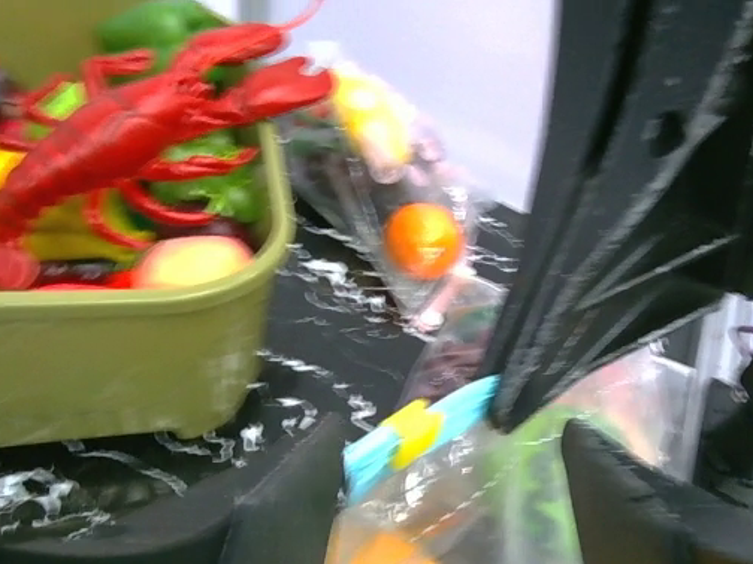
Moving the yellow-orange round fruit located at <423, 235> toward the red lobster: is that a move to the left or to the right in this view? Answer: left
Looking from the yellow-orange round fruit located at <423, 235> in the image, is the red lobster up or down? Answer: up
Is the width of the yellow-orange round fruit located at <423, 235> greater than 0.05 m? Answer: Yes
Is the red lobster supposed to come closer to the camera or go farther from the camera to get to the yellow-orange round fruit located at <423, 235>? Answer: farther
